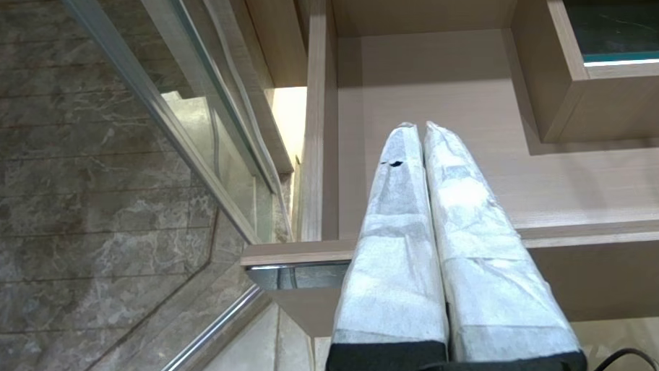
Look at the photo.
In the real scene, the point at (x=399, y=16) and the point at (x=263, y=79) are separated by 198 millimetres, point to point.
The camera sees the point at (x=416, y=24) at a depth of 617 millimetres.
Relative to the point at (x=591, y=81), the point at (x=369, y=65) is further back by 179 millimetres.
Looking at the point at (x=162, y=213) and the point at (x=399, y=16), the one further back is the point at (x=162, y=213).
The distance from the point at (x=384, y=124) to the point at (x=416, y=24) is 156 millimetres.
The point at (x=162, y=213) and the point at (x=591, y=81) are 661 millimetres apart.
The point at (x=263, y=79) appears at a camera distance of 629 millimetres.
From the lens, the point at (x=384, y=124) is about 572 millimetres away.
